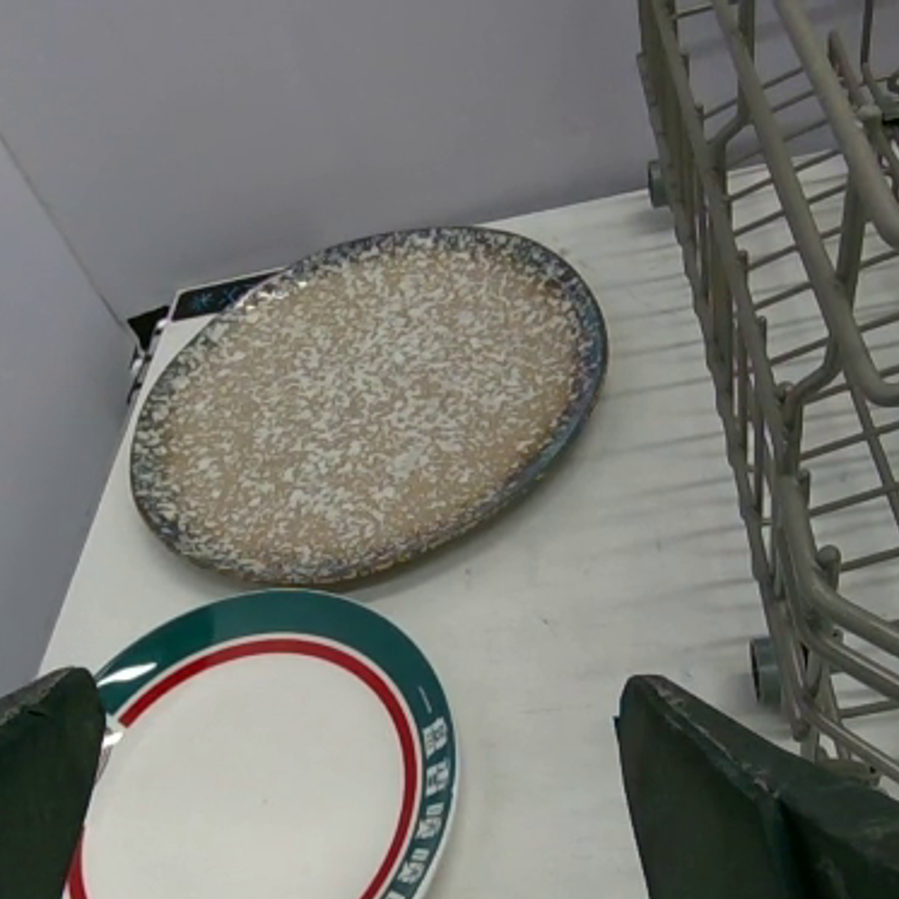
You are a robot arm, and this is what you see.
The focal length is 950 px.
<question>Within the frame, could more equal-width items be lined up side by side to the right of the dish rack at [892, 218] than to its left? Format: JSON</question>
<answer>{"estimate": "no"}</answer>
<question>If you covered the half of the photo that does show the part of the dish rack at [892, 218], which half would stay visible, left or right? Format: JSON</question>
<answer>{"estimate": "left"}</answer>
